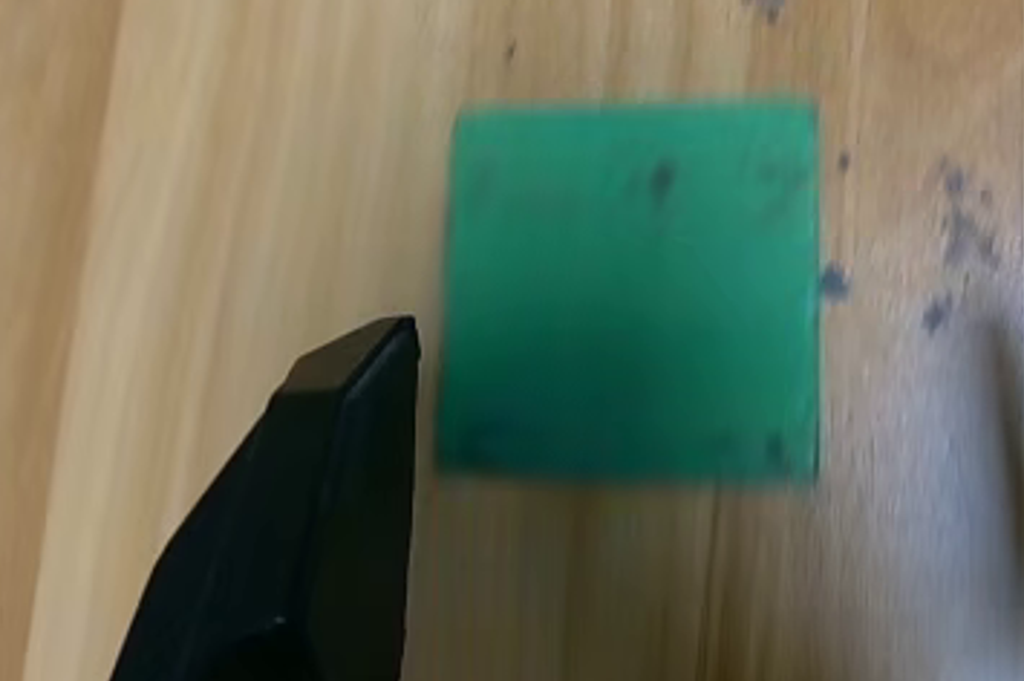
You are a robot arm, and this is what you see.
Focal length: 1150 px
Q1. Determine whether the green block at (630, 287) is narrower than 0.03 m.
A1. no

